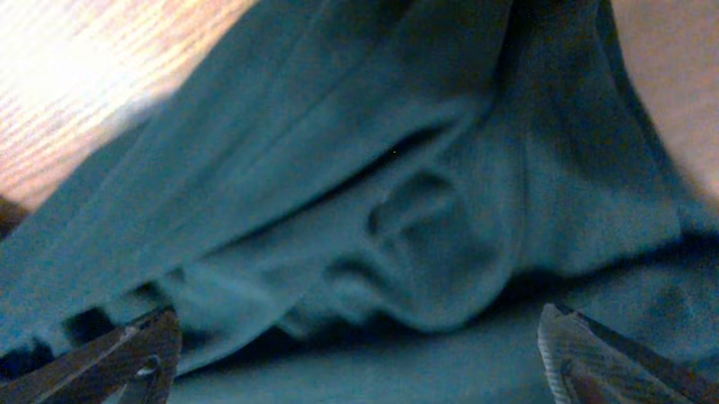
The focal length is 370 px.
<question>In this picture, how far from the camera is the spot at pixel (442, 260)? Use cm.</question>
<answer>17.3 cm</answer>
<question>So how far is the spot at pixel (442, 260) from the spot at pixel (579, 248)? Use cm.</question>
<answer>5.7 cm</answer>
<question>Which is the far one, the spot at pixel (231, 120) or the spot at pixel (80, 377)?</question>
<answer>the spot at pixel (231, 120)</answer>
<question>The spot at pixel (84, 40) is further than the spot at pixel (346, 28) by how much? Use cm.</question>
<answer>5.9 cm</answer>
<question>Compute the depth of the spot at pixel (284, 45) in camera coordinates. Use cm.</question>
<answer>17.2 cm</answer>
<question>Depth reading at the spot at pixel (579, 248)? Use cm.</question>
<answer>15.1 cm</answer>
